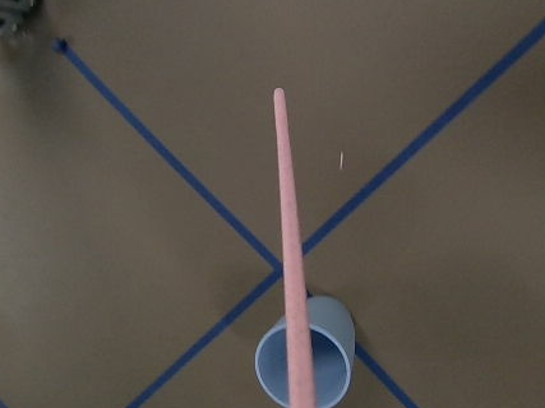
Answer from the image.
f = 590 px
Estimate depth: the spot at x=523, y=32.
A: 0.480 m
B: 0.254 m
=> A
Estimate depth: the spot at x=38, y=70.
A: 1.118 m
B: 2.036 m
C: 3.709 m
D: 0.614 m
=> D
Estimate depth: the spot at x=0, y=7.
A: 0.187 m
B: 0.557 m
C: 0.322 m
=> B
